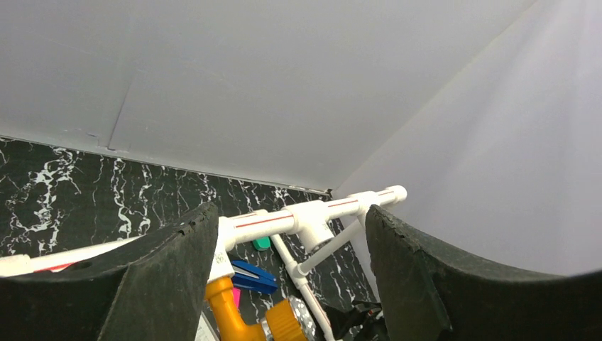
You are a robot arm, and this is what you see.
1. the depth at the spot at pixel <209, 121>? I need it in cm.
approx. 77.5 cm
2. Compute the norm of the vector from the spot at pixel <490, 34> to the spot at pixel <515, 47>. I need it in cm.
approx. 8.0 cm
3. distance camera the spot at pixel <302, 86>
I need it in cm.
approx. 78.8 cm
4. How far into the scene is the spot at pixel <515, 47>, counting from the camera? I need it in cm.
approx. 80.9 cm
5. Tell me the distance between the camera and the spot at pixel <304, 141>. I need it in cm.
approx. 95.0 cm
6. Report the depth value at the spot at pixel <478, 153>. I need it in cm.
approx. 83.1 cm
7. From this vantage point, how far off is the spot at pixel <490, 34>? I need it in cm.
approx. 85.1 cm
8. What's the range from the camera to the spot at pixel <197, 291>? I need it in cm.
approx. 11.9 cm
